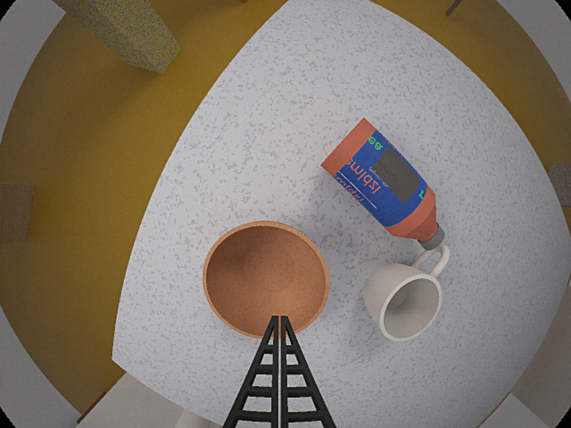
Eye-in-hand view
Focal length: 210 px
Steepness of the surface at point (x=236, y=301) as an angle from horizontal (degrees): 59
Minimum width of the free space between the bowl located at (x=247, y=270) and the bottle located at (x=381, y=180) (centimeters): 5.7
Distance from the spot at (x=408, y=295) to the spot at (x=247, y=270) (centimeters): 19.6
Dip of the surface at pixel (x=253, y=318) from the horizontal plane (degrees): 71
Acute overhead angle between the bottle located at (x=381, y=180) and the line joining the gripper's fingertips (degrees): 41
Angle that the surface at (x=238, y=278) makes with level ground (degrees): 40
